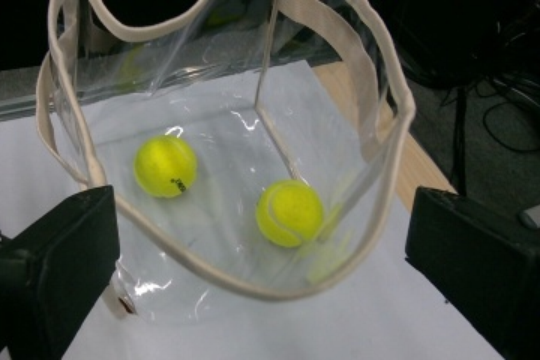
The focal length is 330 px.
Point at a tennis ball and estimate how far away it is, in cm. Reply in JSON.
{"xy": [290, 210], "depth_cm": 30.3}
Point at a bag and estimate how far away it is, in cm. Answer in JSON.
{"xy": [225, 74], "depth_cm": 46.6}
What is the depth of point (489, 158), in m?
1.27
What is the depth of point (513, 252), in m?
0.06
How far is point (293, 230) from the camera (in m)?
0.30
